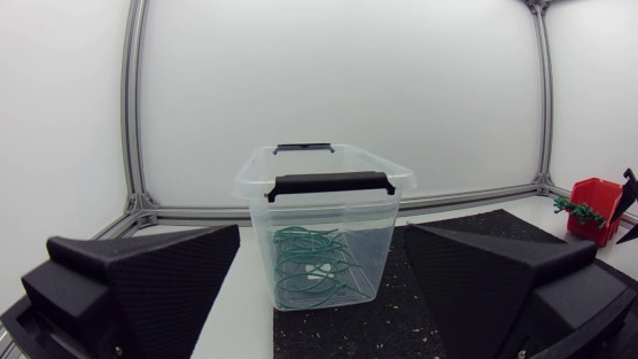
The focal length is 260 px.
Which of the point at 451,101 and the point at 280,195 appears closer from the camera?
the point at 280,195

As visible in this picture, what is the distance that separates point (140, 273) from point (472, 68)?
0.841m

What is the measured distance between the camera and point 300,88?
58.6cm

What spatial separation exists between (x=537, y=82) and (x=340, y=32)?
785 mm

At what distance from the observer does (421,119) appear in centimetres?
64.3

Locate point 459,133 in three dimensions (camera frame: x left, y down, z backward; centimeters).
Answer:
(-40.8, -12.8, -66.8)

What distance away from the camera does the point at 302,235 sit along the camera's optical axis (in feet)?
0.871

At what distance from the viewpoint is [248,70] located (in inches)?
22.00

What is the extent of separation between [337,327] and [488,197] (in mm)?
662

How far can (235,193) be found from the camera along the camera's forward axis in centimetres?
23.6

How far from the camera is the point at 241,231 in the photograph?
0.560 metres

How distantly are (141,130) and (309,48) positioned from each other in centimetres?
47.6

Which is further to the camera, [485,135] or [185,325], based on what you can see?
[485,135]

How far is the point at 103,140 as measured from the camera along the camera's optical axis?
1.411 ft

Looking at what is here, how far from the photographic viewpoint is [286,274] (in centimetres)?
27.9

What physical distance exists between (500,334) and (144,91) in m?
0.740

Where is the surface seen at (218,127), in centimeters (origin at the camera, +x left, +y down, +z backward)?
(24.1, -12.1, -58.1)

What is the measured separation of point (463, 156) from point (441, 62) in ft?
0.924

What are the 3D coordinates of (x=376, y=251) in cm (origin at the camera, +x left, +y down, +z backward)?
(-6.7, 8.5, -29.0)

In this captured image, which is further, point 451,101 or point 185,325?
point 451,101

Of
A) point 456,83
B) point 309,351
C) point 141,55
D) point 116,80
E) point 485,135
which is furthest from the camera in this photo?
point 485,135

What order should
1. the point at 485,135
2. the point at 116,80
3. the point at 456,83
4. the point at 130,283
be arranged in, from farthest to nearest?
the point at 485,135 → the point at 456,83 → the point at 116,80 → the point at 130,283

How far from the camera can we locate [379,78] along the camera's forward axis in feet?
1.978
